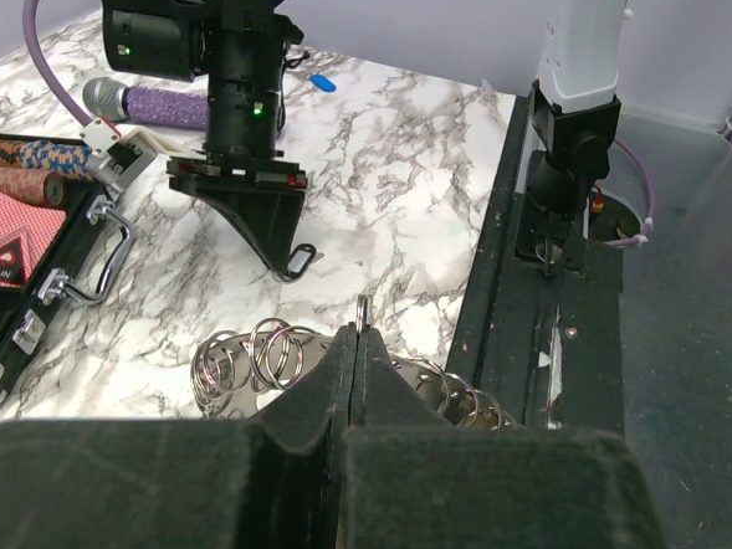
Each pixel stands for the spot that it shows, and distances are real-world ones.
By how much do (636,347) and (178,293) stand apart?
428 mm

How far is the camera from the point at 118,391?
1.267 feet

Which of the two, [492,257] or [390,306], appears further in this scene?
[492,257]

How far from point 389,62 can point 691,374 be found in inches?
25.33

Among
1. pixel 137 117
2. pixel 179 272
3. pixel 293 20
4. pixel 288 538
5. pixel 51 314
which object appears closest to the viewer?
pixel 288 538

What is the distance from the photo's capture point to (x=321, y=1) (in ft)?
2.558

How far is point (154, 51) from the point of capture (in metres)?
0.357

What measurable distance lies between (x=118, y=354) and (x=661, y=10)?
0.771m

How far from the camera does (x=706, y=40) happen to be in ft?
2.100

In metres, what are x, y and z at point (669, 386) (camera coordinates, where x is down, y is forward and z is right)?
(0.099, 0.416, 0.268)

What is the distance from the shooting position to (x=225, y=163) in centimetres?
37.4

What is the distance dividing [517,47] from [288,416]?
79.2 cm

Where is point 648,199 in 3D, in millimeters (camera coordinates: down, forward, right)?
(-93, 589, 350)

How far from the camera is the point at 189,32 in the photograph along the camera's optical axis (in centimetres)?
35.4

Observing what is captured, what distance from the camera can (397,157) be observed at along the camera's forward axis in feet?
2.007

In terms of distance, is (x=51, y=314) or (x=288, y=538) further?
(x=51, y=314)

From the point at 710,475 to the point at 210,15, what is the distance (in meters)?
0.512

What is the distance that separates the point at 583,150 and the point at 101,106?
1.798 feet

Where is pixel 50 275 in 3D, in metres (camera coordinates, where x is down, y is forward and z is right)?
(0.000, 0.408, -0.261)

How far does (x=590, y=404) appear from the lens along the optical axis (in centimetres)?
40.0

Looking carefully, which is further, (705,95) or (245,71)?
(705,95)

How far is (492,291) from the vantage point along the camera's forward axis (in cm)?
48.2

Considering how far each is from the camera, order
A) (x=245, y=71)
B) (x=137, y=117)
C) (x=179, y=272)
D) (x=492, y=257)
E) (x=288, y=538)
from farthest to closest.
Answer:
1. (x=137, y=117)
2. (x=492, y=257)
3. (x=179, y=272)
4. (x=245, y=71)
5. (x=288, y=538)
